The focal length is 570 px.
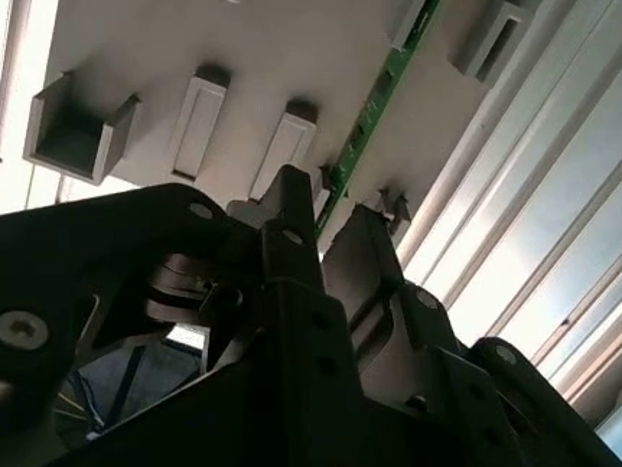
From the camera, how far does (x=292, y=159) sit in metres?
0.30

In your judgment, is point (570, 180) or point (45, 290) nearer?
point (45, 290)

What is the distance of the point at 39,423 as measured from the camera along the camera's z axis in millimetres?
70

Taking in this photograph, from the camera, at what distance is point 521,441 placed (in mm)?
108

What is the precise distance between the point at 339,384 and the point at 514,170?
263 millimetres

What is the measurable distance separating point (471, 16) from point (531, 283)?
16.8cm

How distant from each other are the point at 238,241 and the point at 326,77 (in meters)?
0.19

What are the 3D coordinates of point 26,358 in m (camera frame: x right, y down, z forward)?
(-0.034, 0.015, 0.067)

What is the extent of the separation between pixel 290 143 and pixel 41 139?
12.0cm

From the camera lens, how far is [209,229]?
11.3 centimetres

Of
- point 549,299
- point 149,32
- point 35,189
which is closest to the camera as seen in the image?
point 149,32

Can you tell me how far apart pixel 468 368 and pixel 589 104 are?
0.801 ft

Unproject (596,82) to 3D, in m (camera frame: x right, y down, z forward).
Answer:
(0.143, -0.075, 0.292)

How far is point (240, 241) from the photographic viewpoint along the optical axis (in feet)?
0.38

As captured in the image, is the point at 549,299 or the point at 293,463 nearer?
the point at 293,463

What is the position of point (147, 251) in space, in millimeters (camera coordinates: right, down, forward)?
(-28, 3, 99)

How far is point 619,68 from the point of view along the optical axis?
0.29m

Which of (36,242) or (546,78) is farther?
(546,78)

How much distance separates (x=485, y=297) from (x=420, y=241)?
60 mm

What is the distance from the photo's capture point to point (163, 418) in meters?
0.07

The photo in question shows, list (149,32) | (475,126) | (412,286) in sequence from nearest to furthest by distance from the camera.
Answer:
(412,286) < (149,32) < (475,126)

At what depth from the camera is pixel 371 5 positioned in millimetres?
267

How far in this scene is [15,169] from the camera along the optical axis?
31.8 cm
